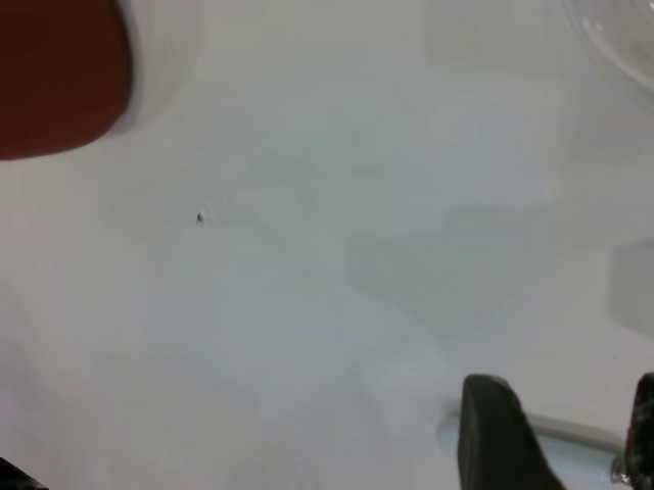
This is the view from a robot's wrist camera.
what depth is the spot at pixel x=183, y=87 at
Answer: Looks like 261 mm.
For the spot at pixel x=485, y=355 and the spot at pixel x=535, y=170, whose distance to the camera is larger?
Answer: My answer is the spot at pixel x=485, y=355.
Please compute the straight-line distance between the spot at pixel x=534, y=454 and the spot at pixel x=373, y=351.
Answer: Looks like 144 mm.
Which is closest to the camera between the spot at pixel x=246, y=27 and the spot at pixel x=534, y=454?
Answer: Closer: the spot at pixel x=534, y=454
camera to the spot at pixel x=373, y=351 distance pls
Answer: Looks like 238 mm.
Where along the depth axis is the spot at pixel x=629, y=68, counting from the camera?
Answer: The depth is 146 mm.
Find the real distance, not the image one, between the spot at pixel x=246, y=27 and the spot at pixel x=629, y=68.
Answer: About 132 mm, straight-line.
